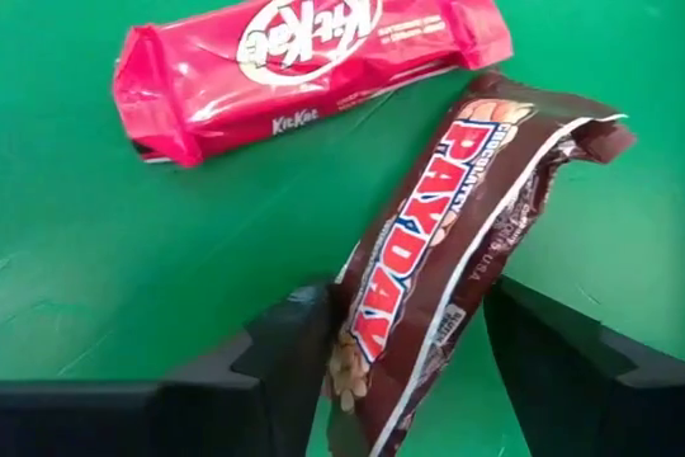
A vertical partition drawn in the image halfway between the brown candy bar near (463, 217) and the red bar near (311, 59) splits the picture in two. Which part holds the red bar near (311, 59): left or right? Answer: left
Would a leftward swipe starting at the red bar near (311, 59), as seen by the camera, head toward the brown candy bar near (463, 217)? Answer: no
